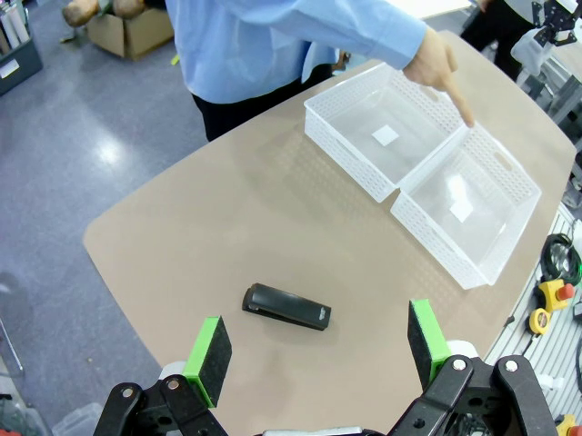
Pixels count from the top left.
> Determine whether the stapler at (286,308) is located at a distance greater than 40 inches from the camera. Return JSON.
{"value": false}
> Determine whether the surface at (545,285) is located at a distance greater than 49 inches from the camera. Return JSON.
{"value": false}
> Determine whether the surface at (323,248) is located at a distance greater than 49 inches from the camera. Return JSON.
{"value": false}
> Determine whether the surface at (548,153) is located at a distance greater than 20 inches from the camera. Return JSON.
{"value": true}
> Determine whether the surface at (268,33) is located at a distance greater than 40 inches from the camera. Return JSON.
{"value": false}
> Determine whether the surface at (548,110) is located at a distance greater than 200 inches from the camera. Return JSON.
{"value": false}
